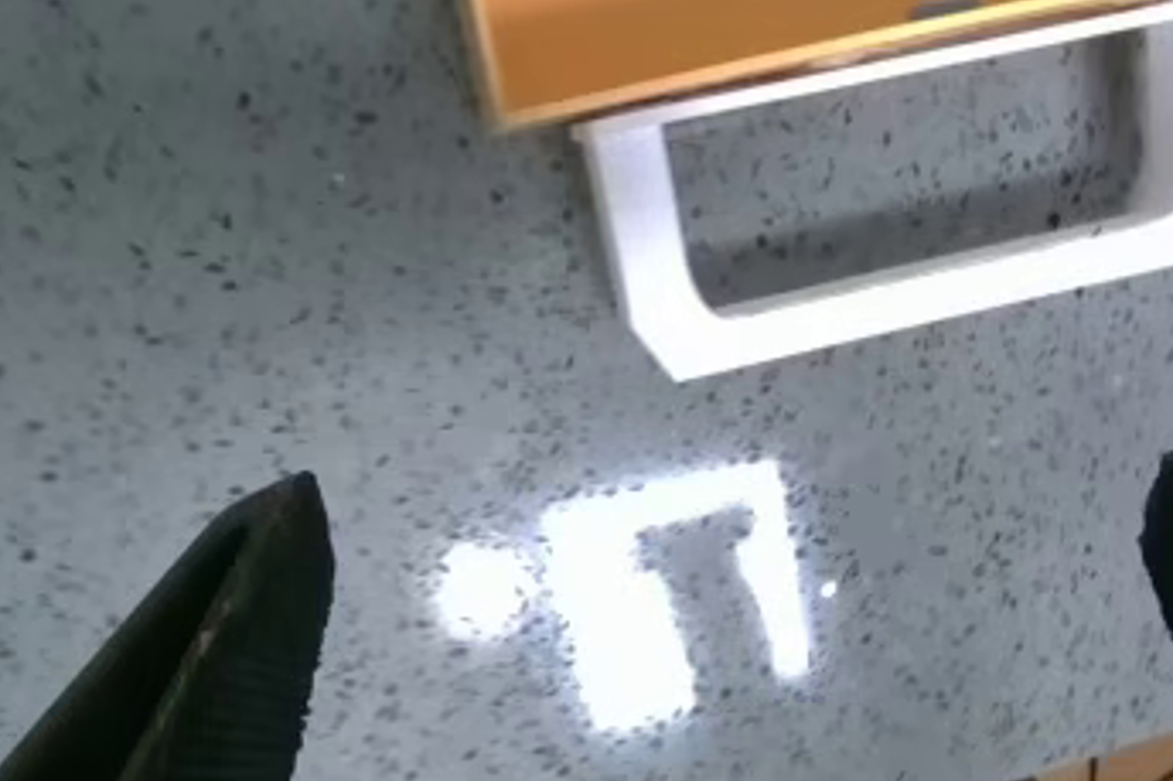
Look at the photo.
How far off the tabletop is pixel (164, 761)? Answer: 19.0 centimetres
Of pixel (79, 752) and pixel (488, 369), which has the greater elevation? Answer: Pixel (79, 752)
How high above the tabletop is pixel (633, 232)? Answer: 3.5 centimetres
